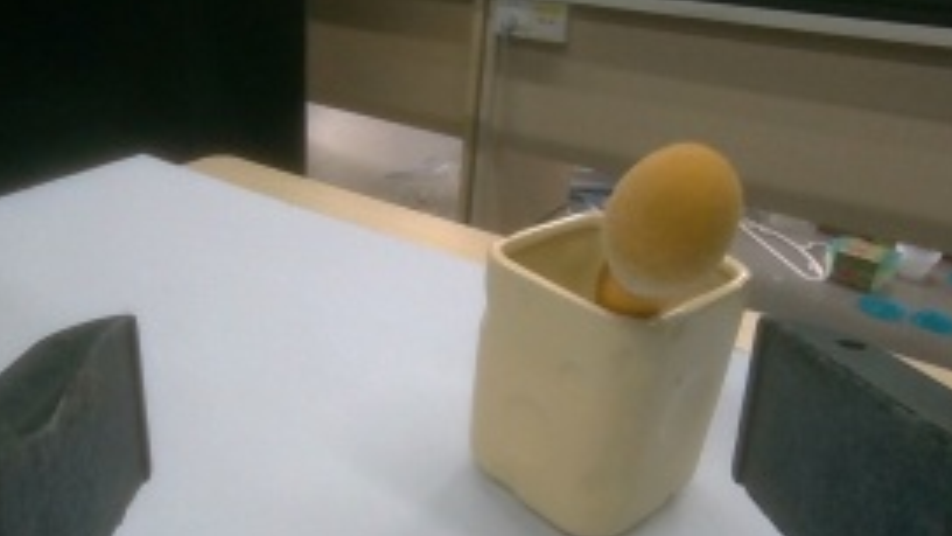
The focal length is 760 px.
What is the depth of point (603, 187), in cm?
240.2
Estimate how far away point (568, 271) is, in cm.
34.3
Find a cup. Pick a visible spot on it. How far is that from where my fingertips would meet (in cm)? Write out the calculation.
Where the fingertips would meet: at (430, 349), depth: about 11.2 cm
Cup: at (607, 394), depth: about 27.3 cm
Forward = object depth - fingertip depth = 27.3 - 11.2 = 16.1 cm
Right of the fingertips: about 7.6 cm
Down from the fingertips: about 2.6 cm
Straight-line distance = sqrt(forward^2 + right^2 + down^2) = sqrt(16.1^2 + 7.6^2 + 2.6^2) = 18.0 cm
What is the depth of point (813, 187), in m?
1.458
